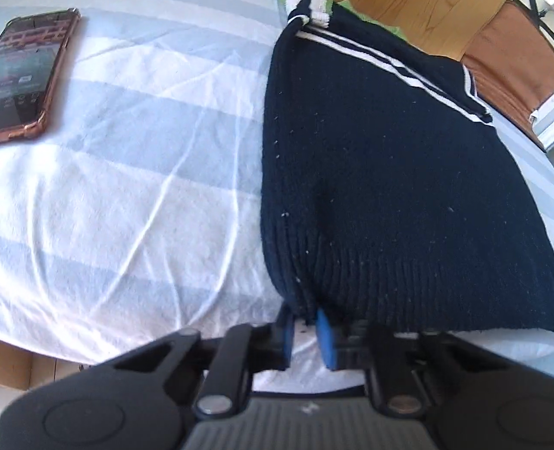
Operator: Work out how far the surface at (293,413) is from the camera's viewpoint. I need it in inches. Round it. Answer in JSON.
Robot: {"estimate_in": 2}
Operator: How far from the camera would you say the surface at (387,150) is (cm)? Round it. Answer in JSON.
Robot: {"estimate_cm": 23}
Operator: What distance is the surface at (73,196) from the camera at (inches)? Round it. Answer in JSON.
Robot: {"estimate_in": 5}
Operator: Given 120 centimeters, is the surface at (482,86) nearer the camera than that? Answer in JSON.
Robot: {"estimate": true}
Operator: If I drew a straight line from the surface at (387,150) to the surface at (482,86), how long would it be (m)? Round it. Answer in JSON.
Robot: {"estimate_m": 0.59}
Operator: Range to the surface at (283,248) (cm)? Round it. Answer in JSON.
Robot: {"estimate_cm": 15}
